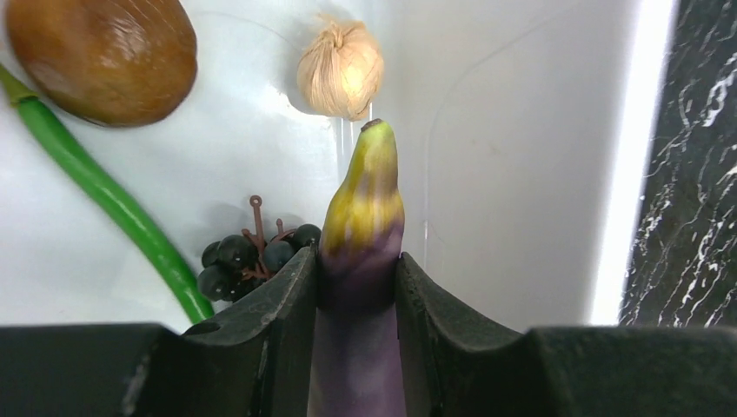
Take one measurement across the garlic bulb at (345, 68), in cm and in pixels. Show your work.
True span ≈ 4.2 cm
Opposite edges: (300, 60), (382, 76)
Apparent span = sqrt((382 - 300)^2 + (76 - 60)^2) = 84 px
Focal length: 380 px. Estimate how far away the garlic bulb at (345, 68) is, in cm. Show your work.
Distance = focal length * true span / apparent span = 380 * 4.2 / 84 = 19.0 cm
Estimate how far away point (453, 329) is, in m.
0.072
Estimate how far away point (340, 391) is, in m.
0.149
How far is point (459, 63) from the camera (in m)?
0.176
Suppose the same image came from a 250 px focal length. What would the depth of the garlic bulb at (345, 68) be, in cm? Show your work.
Distance = focal length * true span / apparent span = 250 * 4.2 / 84 = 12.5 cm
